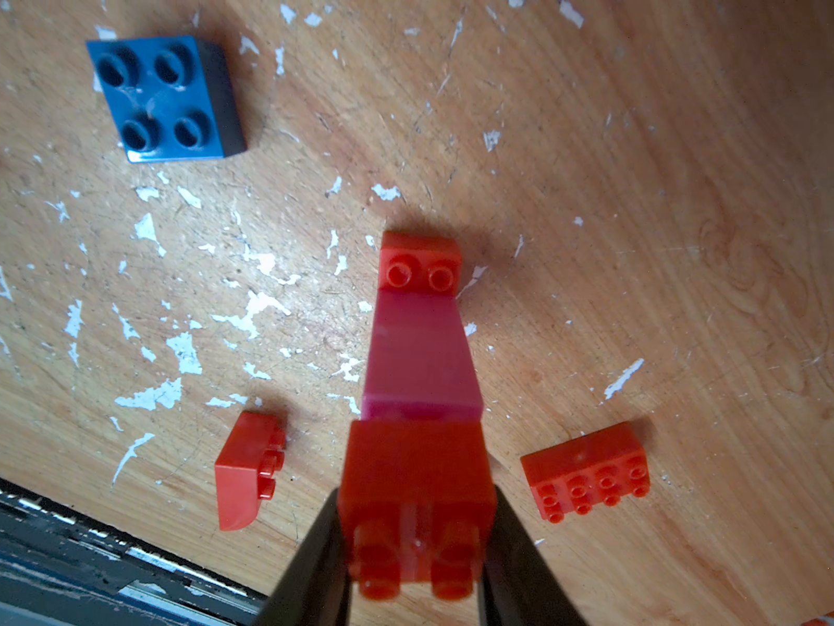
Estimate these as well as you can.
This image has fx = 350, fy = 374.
Prompt: As the camera sees it, on which side, right or left, is the blue brick seen at (163, 76) free to be touched without a sideways swipe also catching the red studded plastic brick seen at (595, 468)?
Response: Left.

Prompt: When passing the blue brick seen at (163, 76) over to the red studded plastic brick seen at (595, 468), does the object travel leftward in the photo?
Response: No.

Prompt: Suppose a radar at the camera lens pinged once. Would the echo off the blue brick seen at (163, 76) arrive before the echo off the red studded plastic brick seen at (595, 468)?
Response: Yes.

Prompt: Would the red studded plastic brick seen at (595, 468) need a longer hook than the blue brick seen at (163, 76) to pull it in to the camera?
Response: Yes.

